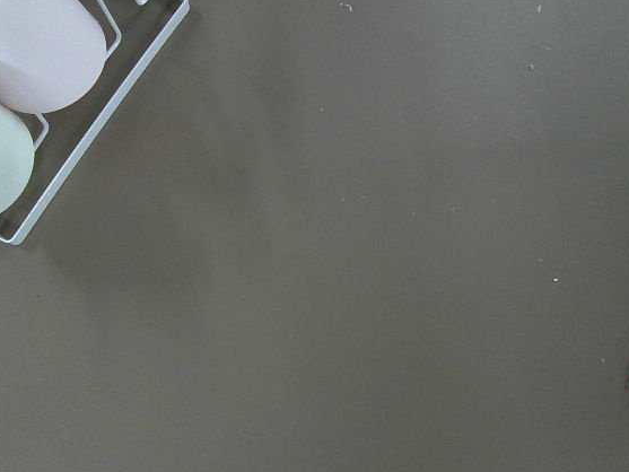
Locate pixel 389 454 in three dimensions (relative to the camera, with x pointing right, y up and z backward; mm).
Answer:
(53, -156, -377)

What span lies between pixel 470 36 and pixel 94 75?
0.977 feet

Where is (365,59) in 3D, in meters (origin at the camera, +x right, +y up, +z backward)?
(0.041, 0.141, -0.421)

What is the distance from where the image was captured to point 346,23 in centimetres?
42.4

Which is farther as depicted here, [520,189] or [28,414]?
[520,189]

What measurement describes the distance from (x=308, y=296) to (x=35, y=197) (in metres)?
0.210

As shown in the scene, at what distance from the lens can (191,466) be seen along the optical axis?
358 mm

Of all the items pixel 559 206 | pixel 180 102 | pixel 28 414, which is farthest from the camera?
pixel 559 206

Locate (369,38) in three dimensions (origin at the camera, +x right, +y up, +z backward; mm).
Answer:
(45, 159, -424)

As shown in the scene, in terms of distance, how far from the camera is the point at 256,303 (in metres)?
0.381

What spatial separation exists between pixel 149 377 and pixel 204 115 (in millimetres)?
196

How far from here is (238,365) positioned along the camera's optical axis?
14.67 inches

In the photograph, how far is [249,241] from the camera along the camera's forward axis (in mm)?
387

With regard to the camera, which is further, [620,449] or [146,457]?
[620,449]

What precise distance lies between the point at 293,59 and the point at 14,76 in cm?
20.8

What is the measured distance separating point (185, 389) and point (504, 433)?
0.233m

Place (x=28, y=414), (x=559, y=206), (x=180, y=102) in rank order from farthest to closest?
1. (x=559, y=206)
2. (x=180, y=102)
3. (x=28, y=414)

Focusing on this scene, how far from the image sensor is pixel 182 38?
15.92 inches

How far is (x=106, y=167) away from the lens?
38.2 cm

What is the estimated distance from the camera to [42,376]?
35.5 cm

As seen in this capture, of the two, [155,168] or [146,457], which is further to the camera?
[155,168]

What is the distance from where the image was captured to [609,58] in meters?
0.449

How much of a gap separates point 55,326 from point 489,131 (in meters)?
0.358
